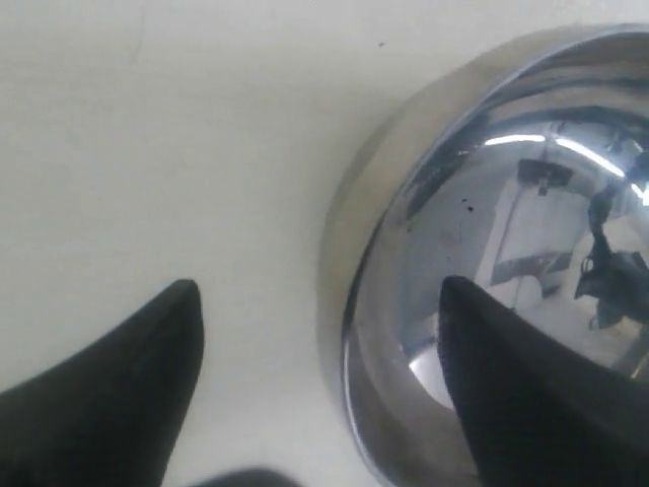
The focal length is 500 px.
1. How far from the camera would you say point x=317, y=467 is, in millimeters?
about 201 mm
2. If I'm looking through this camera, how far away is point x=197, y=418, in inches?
about 7.0 in
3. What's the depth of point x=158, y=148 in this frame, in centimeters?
about 15.1 cm
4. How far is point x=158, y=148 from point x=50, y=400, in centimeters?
about 9.4 cm
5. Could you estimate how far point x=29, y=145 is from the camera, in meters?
about 0.140 m
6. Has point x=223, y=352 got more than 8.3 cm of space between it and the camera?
yes
